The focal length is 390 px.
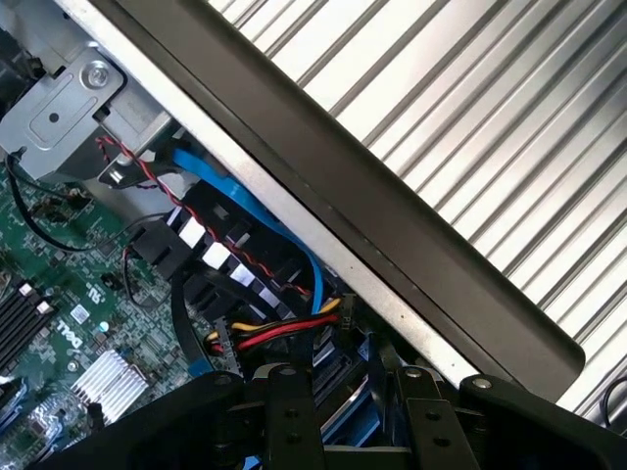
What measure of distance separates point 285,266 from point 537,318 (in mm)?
127

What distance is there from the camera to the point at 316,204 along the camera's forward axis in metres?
0.160

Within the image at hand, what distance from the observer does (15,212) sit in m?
0.323

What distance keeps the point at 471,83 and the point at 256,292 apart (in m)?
0.267

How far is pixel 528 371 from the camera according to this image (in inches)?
5.99

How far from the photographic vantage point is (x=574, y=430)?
8.1 cm

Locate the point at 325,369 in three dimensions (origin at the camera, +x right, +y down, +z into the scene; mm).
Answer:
(6, 60, 178)

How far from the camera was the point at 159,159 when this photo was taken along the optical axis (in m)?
0.196

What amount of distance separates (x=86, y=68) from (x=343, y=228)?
8.03 inches

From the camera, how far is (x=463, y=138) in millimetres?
337

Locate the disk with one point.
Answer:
(334, 389)

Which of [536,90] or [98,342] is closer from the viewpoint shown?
[98,342]

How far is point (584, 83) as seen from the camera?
13.24 inches

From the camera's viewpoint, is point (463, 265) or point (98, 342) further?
point (98, 342)

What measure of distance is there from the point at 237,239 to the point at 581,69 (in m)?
0.339

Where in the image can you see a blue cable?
[245,199]

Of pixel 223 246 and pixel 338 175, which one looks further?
pixel 223 246

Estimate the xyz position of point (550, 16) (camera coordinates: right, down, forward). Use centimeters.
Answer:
(21.1, -19.9, 34.0)

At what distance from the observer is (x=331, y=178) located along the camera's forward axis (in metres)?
0.159
